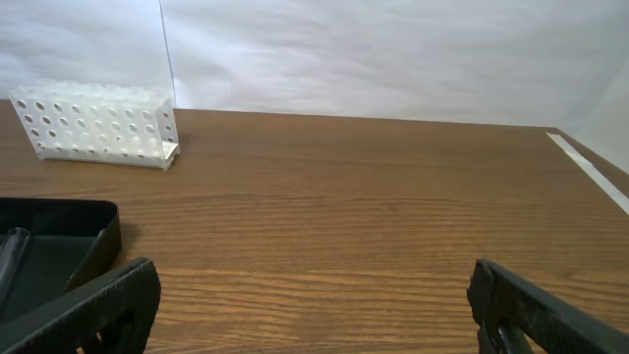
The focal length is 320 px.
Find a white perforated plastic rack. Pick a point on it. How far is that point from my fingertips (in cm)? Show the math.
Where the fingertips would meet: pixel (313, 279), depth ≈ 9.9 cm
White perforated plastic rack: pixel (92, 122), depth ≈ 42.4 cm
Ahead = object depth - fingertip depth = 42.4 - 9.9 = 32.5 cm
Right of the fingertips ≈ -29.2 cm
Down from the fingertips ≈ -10.7 cm
Straight-line distance = √(ahead² + right² + down²) = √(32.5² + (-29.2)² + (-10.7)²) = 45.0 cm
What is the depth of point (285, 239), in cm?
34.6
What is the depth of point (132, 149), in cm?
44.6
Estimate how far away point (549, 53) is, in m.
0.571
